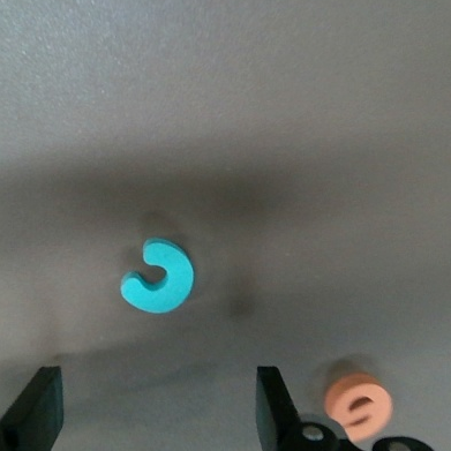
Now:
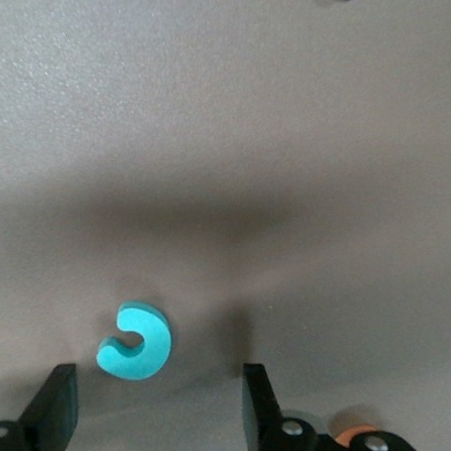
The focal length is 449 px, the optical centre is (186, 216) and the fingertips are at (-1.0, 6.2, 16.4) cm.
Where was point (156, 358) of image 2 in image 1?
[178, 292]
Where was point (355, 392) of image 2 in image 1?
[355, 344]
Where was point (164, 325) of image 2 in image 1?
[187, 262]
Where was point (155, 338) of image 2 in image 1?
[178, 274]
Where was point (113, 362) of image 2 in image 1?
[136, 295]
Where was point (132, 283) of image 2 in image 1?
[158, 220]
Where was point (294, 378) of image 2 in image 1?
[302, 326]
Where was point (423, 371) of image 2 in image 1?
[421, 329]
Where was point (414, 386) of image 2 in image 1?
[411, 342]
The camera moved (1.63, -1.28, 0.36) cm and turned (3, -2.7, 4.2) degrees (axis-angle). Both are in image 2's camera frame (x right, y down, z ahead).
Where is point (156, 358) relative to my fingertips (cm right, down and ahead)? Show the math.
Match in image 1: (178, 292)
Lens distortion: small
Corrected for the turn = (178, 292) rotated by (-3, 2.7, -4.2) degrees = (206, 316)
Parallax in x = 206 − 156 = 50 px
Pixels from centre = 206 − 186 = 20 px
Depth = (focal length × move right − pixels from centre × move ahead) ÷ parallax = (449 × 1.63 − 20 × 0.36) ÷ 50 = (731.87 − 7.2) ÷ 50 = 724.67 ÷ 50 = 14.5 cm
Right of the camera = (x − centre x) × depth ÷ focal length = (156 − 186) × 14.5 ÷ 449 = -1.0 cm
Down from the camera = (y − centre y) × depth ÷ focal length = (358 − 216) × 14.5 ÷ 449 = 4.6 cm
Offset = (right, down, depth) − fingertips = (-1.0, 4.6, 14.5) − (-1.0, 6.2, 16.4) = (0.0, -1.6, -1.9) cm
Between the fingers? maybe
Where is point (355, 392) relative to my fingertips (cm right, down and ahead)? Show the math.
Match in image 1: (355, 344)
Lens distortion: small
Corrected for the turn = (355, 344) rotated by (-3, 2.7, -4.2) degrees = (393, 359)
Parallax in x = 393 − 355 = 38 px
Pixels from centre = 393 − 186 = 207 px
Depth = (focal length × move right − pixels from centre × move ahead) ÷ parallax = (449 × 1.63 − 207 × 0.36) ÷ 38 = (731.87 − 74.52) ÷ 38 = 657.35 ÷ 38 = 17.3 cm
Right of the camera = (x − centre x) × depth ÷ focal length = (355 − 186) × 17.3 ÷ 449 = 6.5 cm
Down from the camera = (y − centre y) × depth ÷ focal length = (392 − 216) × 17.3 ÷ 449 = 6.8 cm
Offset = (right, down, depth) − fingertips = (6.5, 6.8, 17.3) − (-1.0, 6.2, 16.4) = (7.5, 0.6, 0.9) cm
Between the fingers? no
